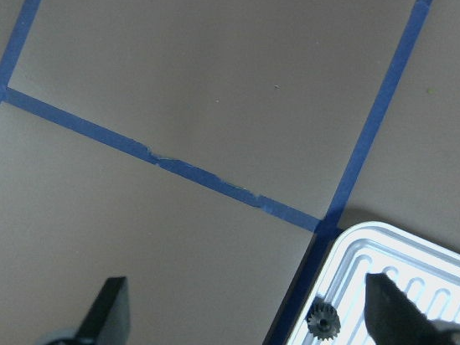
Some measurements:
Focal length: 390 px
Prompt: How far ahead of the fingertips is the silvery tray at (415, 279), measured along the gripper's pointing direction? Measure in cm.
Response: about 10.2cm

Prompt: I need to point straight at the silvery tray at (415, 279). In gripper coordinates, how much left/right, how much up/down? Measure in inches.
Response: right 4.9in, then down 1.8in

